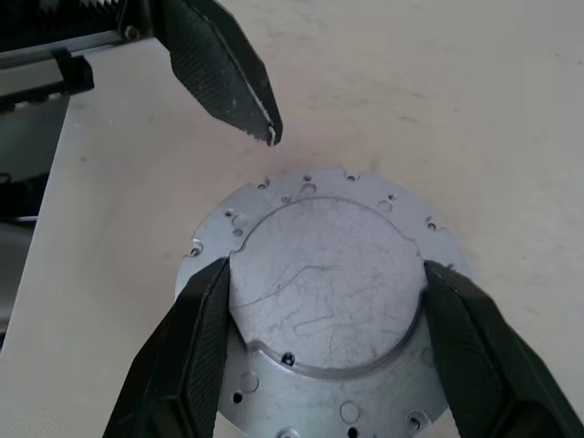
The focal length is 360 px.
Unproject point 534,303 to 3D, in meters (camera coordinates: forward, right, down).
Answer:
(0.146, 0.102, 0.035)

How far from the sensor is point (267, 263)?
3.91 inches

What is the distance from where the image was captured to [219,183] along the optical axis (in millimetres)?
167

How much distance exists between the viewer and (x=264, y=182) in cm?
11.9

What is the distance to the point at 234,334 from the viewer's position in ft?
0.306

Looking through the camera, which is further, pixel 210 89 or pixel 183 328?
pixel 210 89

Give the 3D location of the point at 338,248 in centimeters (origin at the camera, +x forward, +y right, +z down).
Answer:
(10.1, 1.5, 0.9)

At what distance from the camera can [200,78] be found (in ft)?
0.318

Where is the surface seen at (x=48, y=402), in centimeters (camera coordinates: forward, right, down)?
(12.1, -8.1, 6.3)

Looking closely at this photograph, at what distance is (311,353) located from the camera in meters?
0.086

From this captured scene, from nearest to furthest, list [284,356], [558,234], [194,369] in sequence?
1. [194,369]
2. [284,356]
3. [558,234]

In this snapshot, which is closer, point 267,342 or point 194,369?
point 194,369

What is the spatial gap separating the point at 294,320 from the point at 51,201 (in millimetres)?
131

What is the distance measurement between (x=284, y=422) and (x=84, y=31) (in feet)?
0.384

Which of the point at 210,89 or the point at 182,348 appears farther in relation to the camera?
the point at 210,89

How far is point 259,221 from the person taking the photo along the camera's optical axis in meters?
0.108

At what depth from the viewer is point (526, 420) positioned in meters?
0.061

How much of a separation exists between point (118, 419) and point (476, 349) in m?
0.067

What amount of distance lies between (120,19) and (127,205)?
8.0 centimetres

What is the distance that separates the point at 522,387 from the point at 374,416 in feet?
0.111

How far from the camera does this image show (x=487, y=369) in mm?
67

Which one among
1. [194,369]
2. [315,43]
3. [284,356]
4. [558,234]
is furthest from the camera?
[315,43]
